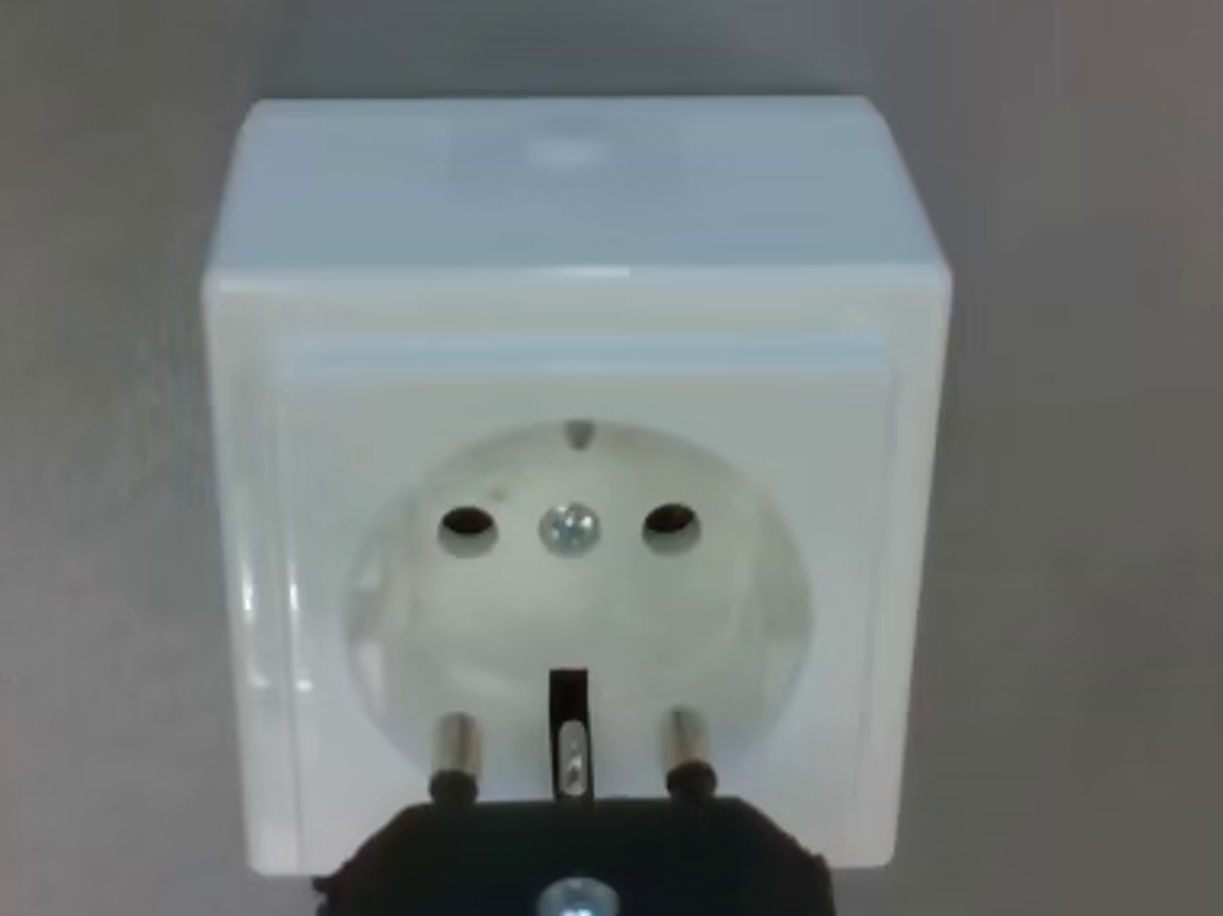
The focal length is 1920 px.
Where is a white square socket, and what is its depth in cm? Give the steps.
Location: (573, 375)
Opposite edges: (221, 489), (927, 477)
Apparent size = sqrt((927 - 221)^2 + (489 - 477)^2) = 706 px
Real size ≈ 5.4 cm
Distance = focal length * real size / apparent size = 1920 * 5.4 / 706 = 14.7 cm
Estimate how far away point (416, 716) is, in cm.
16.4
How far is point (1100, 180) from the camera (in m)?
0.193
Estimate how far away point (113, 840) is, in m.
0.228
